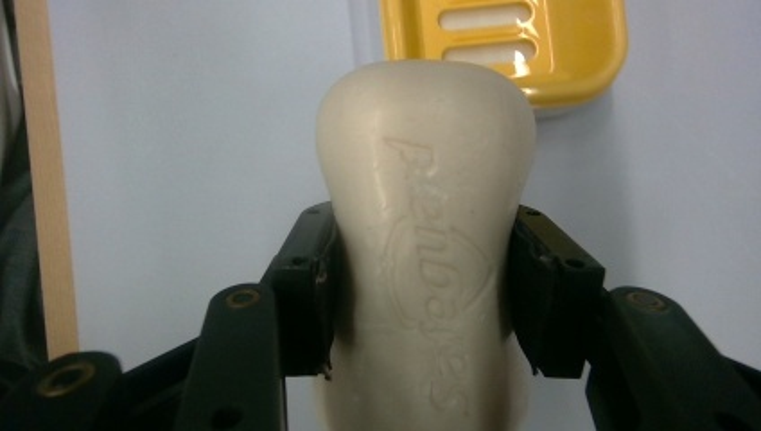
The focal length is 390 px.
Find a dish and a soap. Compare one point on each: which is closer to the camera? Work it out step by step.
Dish: at (503, 42), depth ≈ 17.6 cm
Soap: at (428, 250), depth ≈ 6.9 cm
Comparison: 6.9 < 17.6
Closer to the camera: soap
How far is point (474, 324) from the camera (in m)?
0.070
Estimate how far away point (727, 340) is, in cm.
18.8
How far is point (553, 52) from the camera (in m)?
0.175
